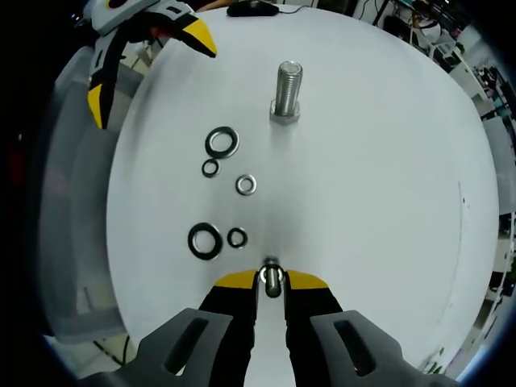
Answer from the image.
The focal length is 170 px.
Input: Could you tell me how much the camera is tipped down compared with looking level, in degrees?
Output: 81
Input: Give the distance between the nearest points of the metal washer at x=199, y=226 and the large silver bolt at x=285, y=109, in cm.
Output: 11.6
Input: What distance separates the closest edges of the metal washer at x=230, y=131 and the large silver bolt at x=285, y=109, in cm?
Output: 3.6
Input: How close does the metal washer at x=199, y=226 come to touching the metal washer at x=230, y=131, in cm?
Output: 6.2
